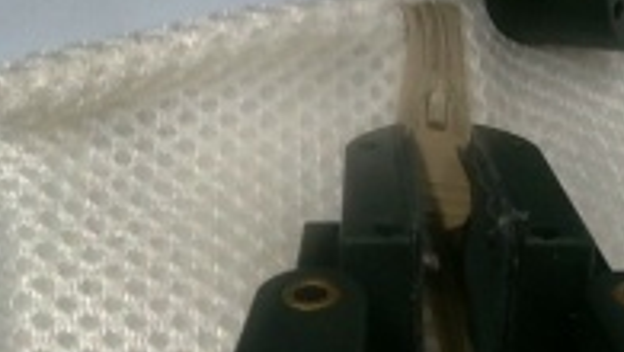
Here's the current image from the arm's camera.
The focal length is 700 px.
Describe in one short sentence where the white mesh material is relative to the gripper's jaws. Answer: The white mesh material is behind the dark jaws and extends out to both sides of them.
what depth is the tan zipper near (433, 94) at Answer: 0.105 m.
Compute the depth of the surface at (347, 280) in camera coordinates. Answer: 0.074 m.
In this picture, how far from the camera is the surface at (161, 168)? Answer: 0.120 m.
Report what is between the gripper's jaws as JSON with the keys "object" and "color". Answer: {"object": "zipper end", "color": "tan"}
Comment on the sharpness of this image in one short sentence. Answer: The image is somewhat blurry and low in resolution, with little fine detail.
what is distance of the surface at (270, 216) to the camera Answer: 0.099 m.
